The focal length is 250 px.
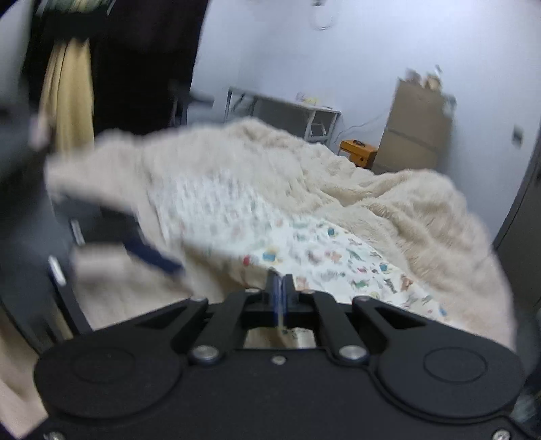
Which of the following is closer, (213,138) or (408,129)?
(213,138)

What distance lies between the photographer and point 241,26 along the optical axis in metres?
2.105

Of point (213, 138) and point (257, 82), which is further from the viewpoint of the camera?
point (257, 82)

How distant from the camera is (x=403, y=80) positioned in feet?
4.034

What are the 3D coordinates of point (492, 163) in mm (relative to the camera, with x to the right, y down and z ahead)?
(1561, -429, 1321)

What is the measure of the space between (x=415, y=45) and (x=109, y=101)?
2.463m

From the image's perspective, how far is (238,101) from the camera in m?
2.148

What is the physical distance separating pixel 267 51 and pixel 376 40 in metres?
1.125

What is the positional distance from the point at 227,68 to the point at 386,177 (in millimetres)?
2347

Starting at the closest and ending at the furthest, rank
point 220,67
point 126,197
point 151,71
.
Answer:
point 126,197 < point 151,71 < point 220,67

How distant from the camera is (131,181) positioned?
0.619 meters

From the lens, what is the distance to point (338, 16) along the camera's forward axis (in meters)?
1.634

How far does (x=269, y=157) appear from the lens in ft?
3.273

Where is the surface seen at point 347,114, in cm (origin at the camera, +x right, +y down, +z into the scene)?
(56.7, -89.8, 192.0)

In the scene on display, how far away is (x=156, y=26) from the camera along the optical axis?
4.759 ft

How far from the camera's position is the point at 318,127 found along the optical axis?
1.922 meters

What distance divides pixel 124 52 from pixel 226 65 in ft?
3.756

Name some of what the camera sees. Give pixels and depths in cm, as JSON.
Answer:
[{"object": "cardboard box", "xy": [419, 125], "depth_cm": 127.1}]
